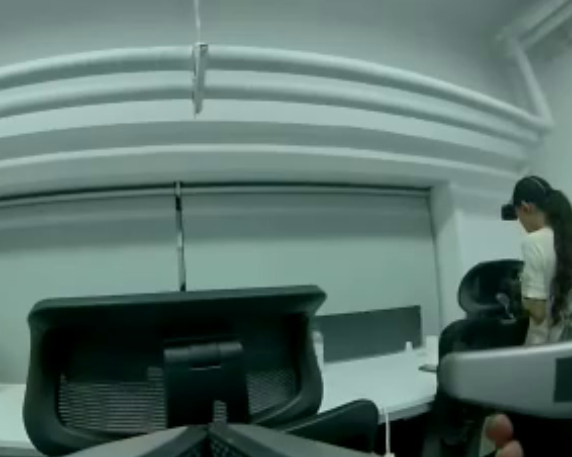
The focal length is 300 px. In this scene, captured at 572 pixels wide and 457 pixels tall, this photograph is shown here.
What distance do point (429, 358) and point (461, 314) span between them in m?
0.666

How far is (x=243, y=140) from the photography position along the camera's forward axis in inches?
64.22

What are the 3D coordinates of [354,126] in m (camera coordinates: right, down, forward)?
(0.387, -0.560, 1.738)

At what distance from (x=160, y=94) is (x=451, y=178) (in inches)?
73.30

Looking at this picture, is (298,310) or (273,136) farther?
(273,136)

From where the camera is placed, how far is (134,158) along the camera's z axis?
141.2cm

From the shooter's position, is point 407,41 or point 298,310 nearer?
point 298,310

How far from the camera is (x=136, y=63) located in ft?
3.242

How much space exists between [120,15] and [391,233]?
2135 millimetres

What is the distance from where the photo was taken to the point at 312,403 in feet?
1.091

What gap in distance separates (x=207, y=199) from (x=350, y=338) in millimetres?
1059

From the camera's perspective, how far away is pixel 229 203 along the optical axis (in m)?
1.714

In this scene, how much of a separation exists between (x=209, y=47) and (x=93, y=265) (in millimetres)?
1179

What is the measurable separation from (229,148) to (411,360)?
55.11 inches

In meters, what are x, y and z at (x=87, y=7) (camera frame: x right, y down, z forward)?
(-1.071, -1.424, 1.440)

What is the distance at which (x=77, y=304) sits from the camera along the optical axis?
0.188 metres

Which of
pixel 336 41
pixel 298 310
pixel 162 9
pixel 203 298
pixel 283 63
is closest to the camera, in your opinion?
pixel 203 298

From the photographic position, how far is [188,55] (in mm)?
1038

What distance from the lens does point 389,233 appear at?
2.046 m

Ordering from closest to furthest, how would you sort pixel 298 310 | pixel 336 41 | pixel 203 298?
pixel 203 298, pixel 298 310, pixel 336 41

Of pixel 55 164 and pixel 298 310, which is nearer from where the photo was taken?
pixel 298 310

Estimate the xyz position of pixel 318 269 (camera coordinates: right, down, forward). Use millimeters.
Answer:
(192, 237, 1814)

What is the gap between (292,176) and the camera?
5.856ft
